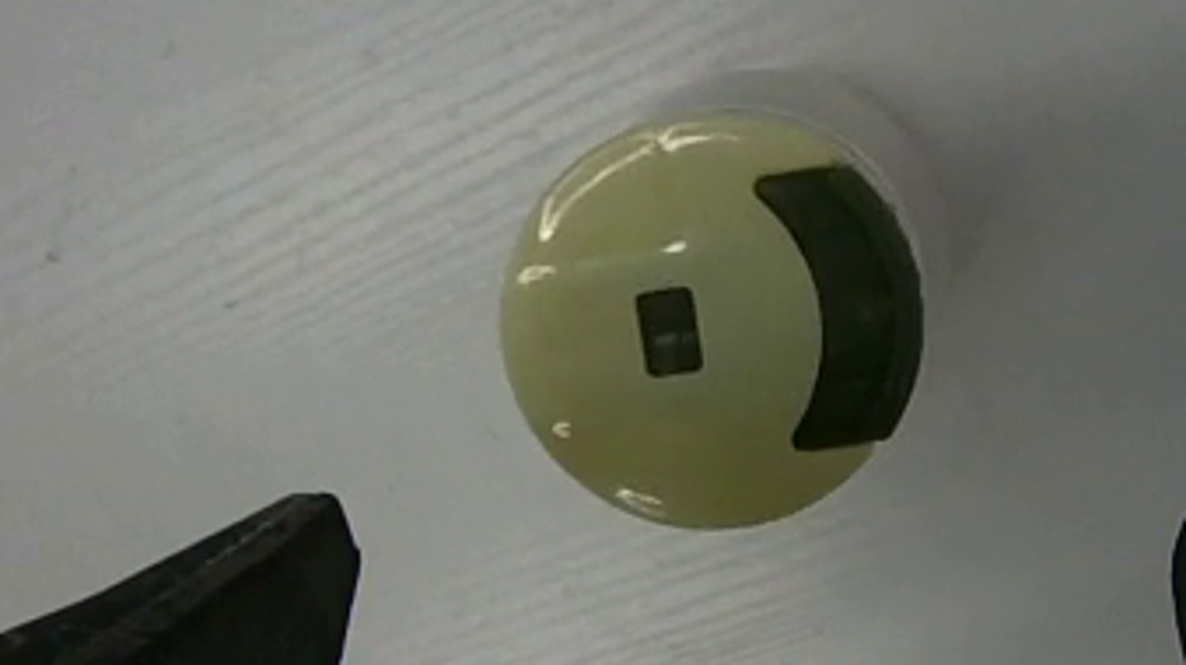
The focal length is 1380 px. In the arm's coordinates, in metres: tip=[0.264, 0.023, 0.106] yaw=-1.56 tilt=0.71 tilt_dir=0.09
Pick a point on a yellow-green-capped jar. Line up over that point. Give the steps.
Yellow-green-capped jar: pixel (708, 334)
Going straight down, the gripper lands at: (756, 520)
Offset right in the image ~ -0.006 m
Offset up in the image ~ 0.020 m
Image right, in the arm's axes = (cos(yaw), sin(yaw)) = (cos(-1.56), sin(-1.56)) = (0.011, -1.000)
Image up, in the arm's axes = (-sin(yaw), cos(yaw)) = (1.000, 0.011)
Move = offset right * image right + offset up * image up = -0.006 * (0.011, -1.000) + 0.020 * (1.000, 0.011) = (0.020, 0.006) m
Target = tip + move = (0.264, 0.023) + (0.020, 0.006) = (0.284, 0.029) m
Distance to move = sqrt(0.020**2 + 0.006**2) = 0.021 m
Lined up to begin with (within 0.02 m)? 0.021 >= 0.02, so no
